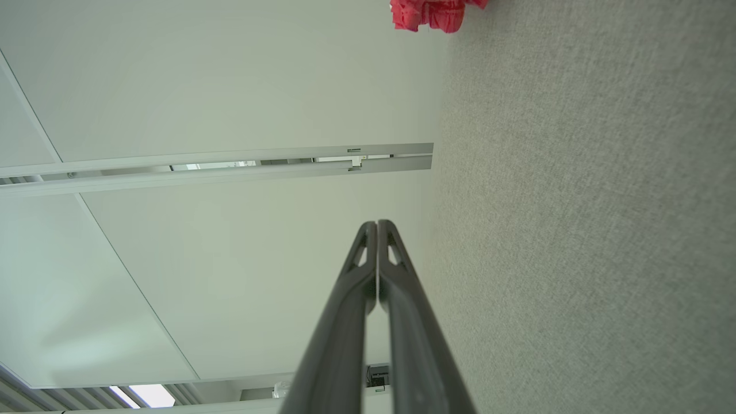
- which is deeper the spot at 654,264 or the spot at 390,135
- Farther: the spot at 390,135
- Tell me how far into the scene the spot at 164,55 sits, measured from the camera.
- Roughly 23 inches.
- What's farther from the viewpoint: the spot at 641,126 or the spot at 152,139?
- It would be the spot at 152,139.
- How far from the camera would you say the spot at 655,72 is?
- I'd estimate 4 inches.
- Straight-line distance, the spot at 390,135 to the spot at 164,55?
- Just about 21 inches.
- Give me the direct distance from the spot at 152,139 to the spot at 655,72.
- The distance is about 34 inches.
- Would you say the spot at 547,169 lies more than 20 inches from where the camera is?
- nope
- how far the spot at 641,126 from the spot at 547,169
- I get 2 inches.
